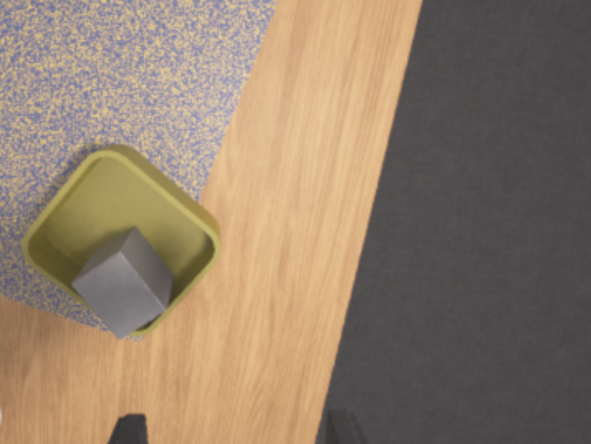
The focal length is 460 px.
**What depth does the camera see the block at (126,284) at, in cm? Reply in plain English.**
Looking through the camera, the block at (126,284) is about 36.6 cm away.

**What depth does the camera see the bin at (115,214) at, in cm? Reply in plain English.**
Looking through the camera, the bin at (115,214) is about 42.8 cm away.

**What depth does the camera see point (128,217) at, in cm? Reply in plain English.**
Looking through the camera, point (128,217) is about 43.1 cm away.

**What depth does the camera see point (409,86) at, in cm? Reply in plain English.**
Looking through the camera, point (409,86) is about 128.6 cm away.

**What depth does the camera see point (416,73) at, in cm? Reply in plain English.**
Looking through the camera, point (416,73) is about 128.0 cm away.

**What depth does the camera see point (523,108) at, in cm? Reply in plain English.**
Looking through the camera, point (523,108) is about 135.9 cm away.

